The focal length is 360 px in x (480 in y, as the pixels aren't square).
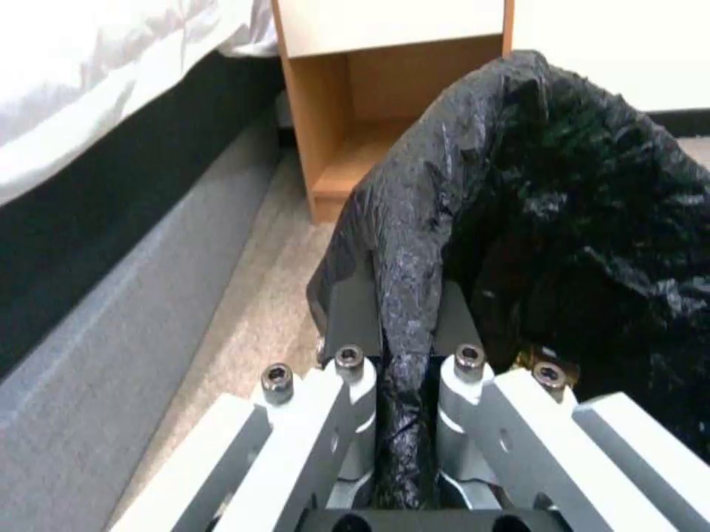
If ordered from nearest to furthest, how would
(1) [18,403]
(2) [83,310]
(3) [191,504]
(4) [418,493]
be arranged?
(3) [191,504] < (4) [418,493] < (1) [18,403] < (2) [83,310]

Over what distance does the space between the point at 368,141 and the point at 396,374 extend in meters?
0.830

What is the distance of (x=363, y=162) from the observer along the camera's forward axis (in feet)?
2.712

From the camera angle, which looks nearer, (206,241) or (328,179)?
(206,241)

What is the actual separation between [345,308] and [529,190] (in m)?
0.113

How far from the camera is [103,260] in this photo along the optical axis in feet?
1.485

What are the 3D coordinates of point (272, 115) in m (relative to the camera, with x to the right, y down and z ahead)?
(-0.241, -0.325, 1.025)

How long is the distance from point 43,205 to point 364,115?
760 millimetres

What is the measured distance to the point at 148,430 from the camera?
506 millimetres

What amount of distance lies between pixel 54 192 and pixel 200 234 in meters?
0.255

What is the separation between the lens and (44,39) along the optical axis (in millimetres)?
322

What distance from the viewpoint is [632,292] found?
0.193m

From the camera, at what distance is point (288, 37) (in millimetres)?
636

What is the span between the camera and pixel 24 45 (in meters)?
0.309

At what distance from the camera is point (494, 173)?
16.3cm

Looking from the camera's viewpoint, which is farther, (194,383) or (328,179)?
(328,179)

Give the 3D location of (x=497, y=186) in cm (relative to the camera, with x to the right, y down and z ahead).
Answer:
(6.6, -2.9, 17.0)

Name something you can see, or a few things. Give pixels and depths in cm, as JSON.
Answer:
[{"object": "black bag", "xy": [563, 222], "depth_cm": 18.9}]
